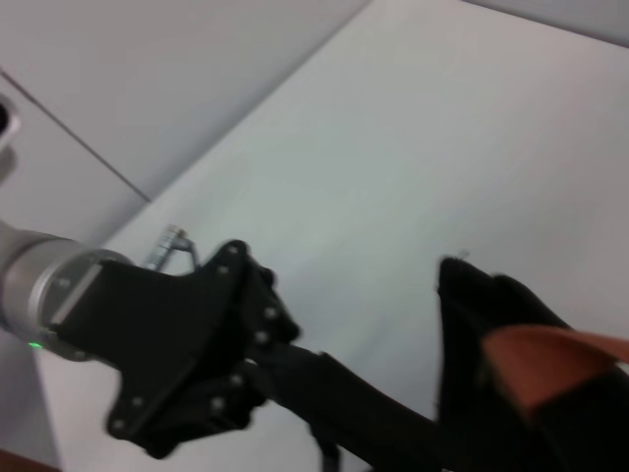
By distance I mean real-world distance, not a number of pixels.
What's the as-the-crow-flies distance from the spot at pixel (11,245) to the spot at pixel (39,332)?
About 37 mm

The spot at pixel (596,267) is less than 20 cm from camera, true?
No

